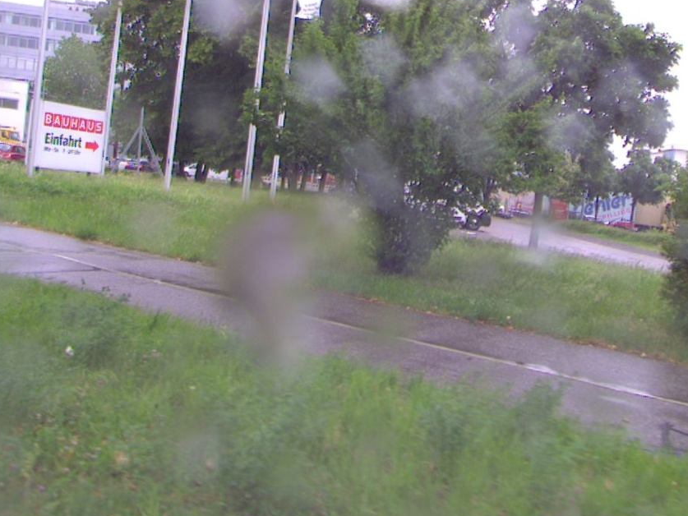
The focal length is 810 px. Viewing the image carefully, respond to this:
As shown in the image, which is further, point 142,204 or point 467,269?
point 142,204

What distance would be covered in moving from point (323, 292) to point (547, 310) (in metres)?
3.11

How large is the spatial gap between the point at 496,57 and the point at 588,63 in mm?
6590

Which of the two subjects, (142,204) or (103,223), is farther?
(142,204)

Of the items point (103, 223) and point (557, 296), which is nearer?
point (557, 296)

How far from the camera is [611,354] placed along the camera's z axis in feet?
29.1

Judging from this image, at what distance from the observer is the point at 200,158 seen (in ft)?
160

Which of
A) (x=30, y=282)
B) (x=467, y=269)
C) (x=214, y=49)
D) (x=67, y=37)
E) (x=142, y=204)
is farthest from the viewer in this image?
(x=214, y=49)

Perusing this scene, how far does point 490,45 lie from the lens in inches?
450

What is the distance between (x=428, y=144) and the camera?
482 inches

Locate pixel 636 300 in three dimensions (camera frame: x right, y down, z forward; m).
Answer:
(4.55, 0.63, 12.23)

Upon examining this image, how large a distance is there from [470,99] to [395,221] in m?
2.27

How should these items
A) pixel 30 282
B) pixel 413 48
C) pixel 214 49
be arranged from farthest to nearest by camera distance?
pixel 214 49 → pixel 413 48 → pixel 30 282

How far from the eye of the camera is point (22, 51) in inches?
297

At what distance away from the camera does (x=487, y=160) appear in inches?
489

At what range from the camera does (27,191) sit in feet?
68.3

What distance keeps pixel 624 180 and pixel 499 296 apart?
145 ft

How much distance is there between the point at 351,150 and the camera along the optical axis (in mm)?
11605

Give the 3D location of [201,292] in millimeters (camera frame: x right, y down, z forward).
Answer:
(-1733, 402, 10363)

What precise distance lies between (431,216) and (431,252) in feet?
2.38

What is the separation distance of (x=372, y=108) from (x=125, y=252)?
15.5ft

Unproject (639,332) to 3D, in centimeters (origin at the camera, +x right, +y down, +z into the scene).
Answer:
(374, 91, 999)

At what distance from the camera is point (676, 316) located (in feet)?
36.4
